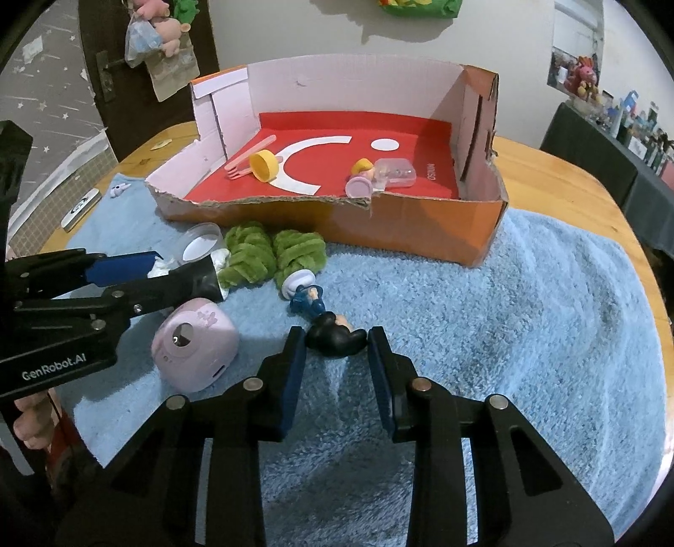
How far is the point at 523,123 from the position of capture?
0.845 metres

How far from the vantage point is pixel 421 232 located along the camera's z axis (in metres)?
0.140

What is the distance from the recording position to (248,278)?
143 millimetres

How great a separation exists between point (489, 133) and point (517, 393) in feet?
0.565

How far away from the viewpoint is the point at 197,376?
10.6 cm

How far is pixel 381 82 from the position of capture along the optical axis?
0.243 metres

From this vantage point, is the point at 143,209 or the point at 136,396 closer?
the point at 136,396

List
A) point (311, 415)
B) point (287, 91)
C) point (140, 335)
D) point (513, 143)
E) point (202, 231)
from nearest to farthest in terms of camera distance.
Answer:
1. point (311, 415)
2. point (140, 335)
3. point (202, 231)
4. point (287, 91)
5. point (513, 143)

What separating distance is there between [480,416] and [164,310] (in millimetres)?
169

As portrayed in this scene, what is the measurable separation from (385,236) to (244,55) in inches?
61.33

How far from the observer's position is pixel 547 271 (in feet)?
0.478

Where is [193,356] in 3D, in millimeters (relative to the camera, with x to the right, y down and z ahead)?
(-68, 43, 108)

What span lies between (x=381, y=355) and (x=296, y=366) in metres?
0.033

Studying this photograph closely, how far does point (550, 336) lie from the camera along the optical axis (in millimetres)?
114

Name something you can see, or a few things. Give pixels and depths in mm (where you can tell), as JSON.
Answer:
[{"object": "green fluffy scrunchie", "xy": [269, 255], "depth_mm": 152}, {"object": "wooden table", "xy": [582, 185]}]

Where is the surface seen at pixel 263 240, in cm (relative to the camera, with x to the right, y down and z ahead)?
(-4.4, -1.7, 15.6)

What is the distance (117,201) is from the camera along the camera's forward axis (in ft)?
0.866
